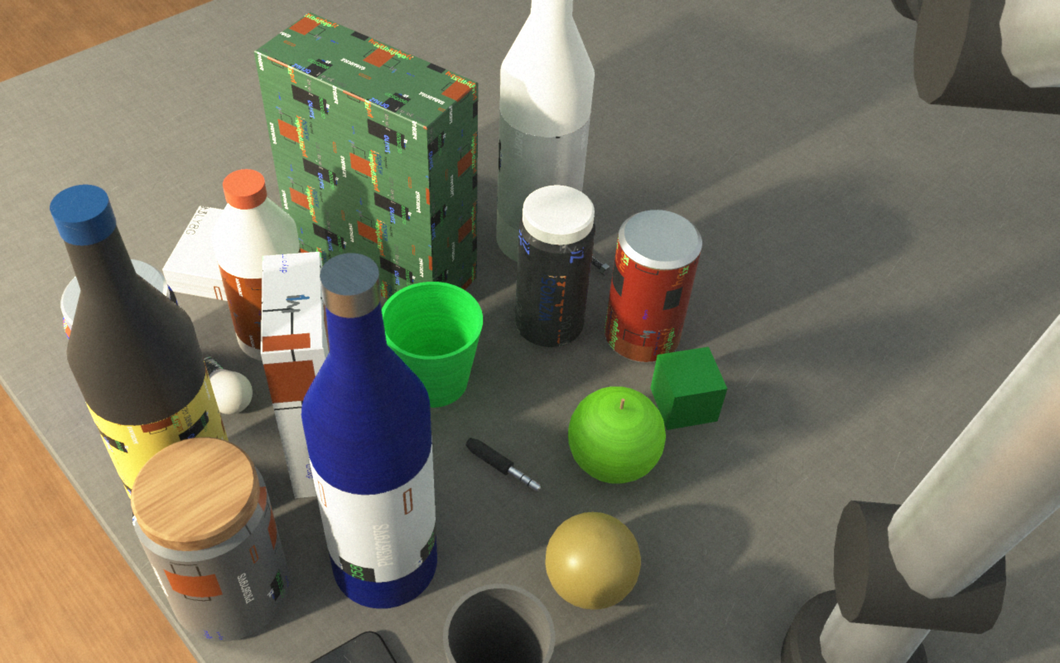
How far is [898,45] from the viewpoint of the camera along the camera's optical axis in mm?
1228

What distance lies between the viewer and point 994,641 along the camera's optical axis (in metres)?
0.75

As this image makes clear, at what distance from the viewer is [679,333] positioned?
0.89 m

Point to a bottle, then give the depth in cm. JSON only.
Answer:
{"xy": [370, 447], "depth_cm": 60.0}

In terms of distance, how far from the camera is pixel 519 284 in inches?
34.16

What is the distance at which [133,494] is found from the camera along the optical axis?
2.095 ft

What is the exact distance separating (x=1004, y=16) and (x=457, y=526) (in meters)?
0.51

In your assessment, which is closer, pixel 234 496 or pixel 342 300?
pixel 342 300

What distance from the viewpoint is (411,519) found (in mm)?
671

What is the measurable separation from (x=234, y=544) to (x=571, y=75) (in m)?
0.43

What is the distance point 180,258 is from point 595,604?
472mm

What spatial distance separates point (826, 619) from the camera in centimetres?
71.6

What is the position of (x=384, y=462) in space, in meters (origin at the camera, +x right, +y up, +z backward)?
(-0.084, -0.076, -0.609)

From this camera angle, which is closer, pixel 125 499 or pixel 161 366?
pixel 161 366

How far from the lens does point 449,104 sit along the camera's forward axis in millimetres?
775

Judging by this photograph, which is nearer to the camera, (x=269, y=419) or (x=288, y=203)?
(x=269, y=419)

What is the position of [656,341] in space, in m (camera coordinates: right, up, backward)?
(0.105, -0.008, -0.875)

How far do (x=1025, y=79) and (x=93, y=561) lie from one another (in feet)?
4.78
